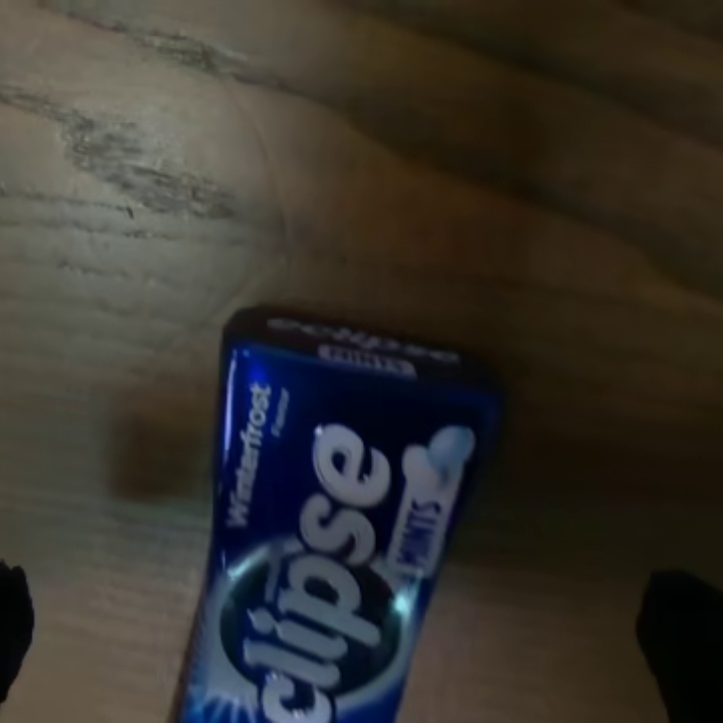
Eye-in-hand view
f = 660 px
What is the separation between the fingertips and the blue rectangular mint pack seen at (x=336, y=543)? 8 mm.
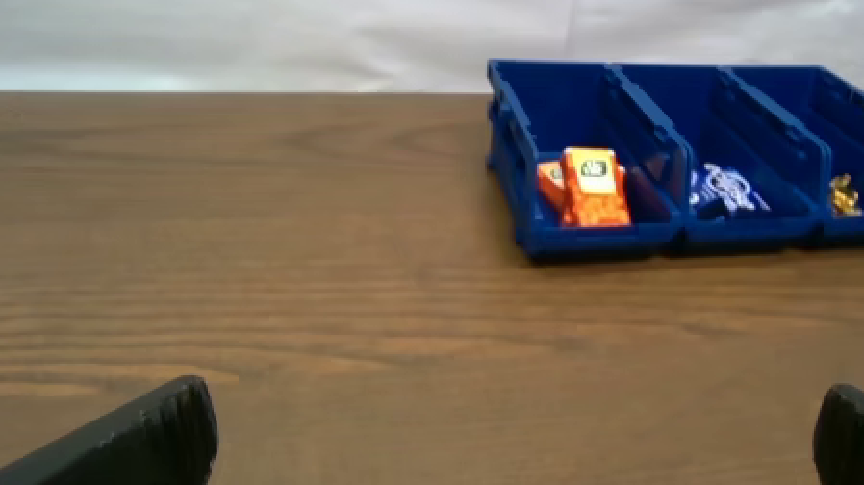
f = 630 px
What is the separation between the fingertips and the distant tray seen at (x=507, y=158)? 350 mm.
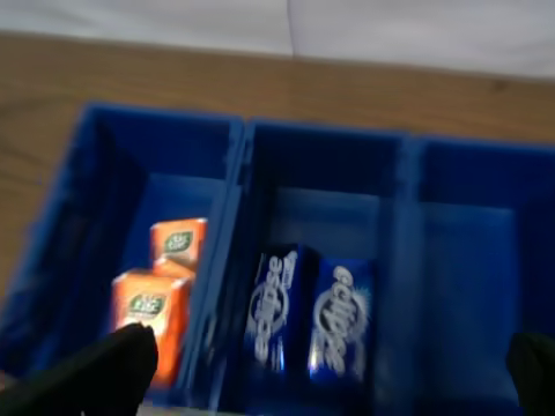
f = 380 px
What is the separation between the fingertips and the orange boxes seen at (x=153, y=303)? 159 mm.
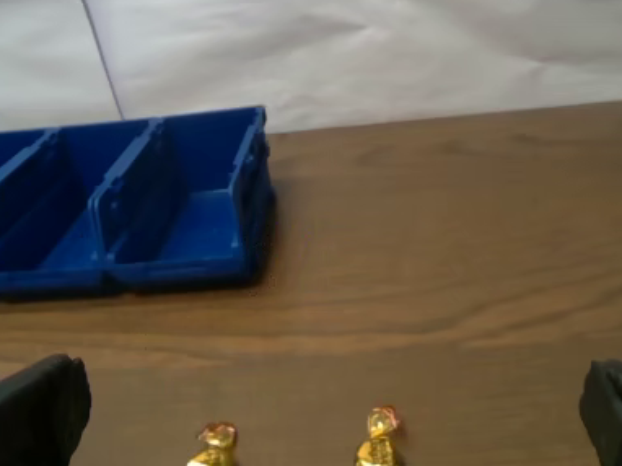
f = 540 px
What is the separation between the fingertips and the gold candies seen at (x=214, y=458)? 198 mm.
